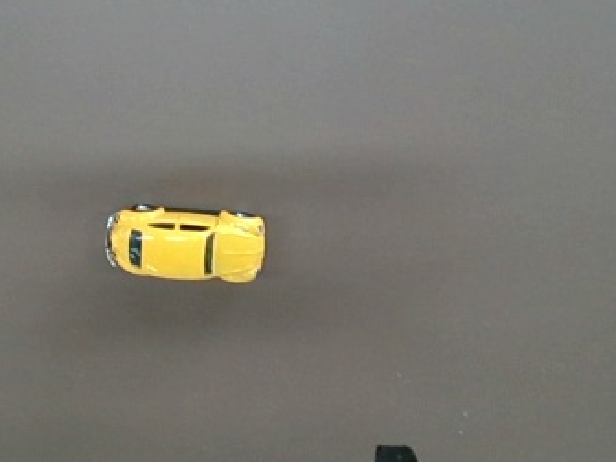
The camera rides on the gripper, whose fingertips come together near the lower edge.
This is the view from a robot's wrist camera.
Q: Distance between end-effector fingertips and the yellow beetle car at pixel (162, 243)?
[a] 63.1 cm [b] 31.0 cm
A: [b]
